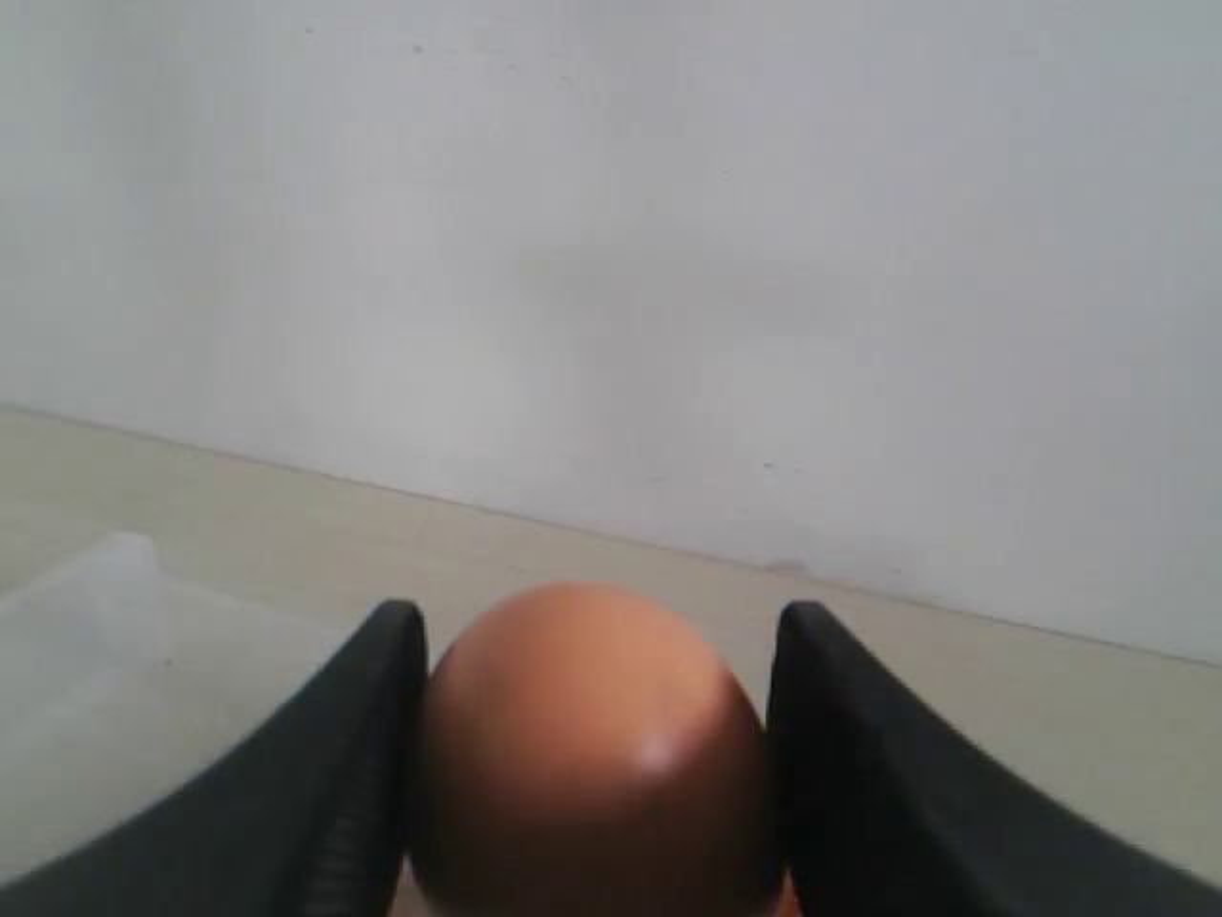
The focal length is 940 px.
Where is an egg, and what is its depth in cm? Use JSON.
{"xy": [592, 774], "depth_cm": 9.2}
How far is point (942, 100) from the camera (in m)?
0.406
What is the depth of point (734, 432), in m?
0.513
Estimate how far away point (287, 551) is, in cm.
58.1
